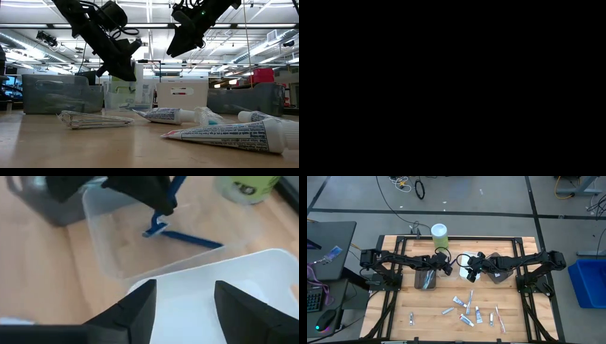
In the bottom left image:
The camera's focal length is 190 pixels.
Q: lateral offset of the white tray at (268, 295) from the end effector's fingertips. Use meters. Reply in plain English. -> 0.120 m right, roughly.
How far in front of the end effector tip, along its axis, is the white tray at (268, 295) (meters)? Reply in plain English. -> Roughly 0.129 m ahead of the tips.
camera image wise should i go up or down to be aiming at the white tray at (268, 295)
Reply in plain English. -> Down.
